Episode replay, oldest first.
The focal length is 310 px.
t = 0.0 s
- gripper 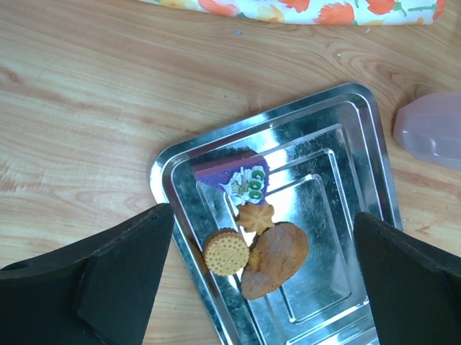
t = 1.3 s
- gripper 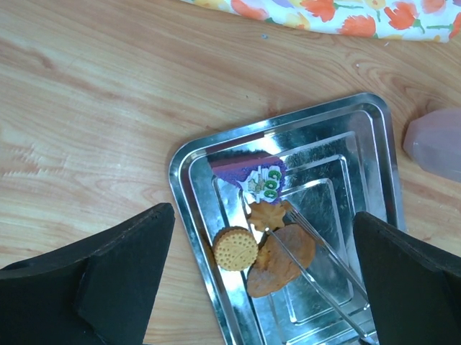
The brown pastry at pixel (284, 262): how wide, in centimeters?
The brown pastry at pixel (284, 262) measures 5.5 centimeters across.
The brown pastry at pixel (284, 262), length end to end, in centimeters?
In real life, the brown pastry at pixel (284, 262) is about 9.7 centimeters long.
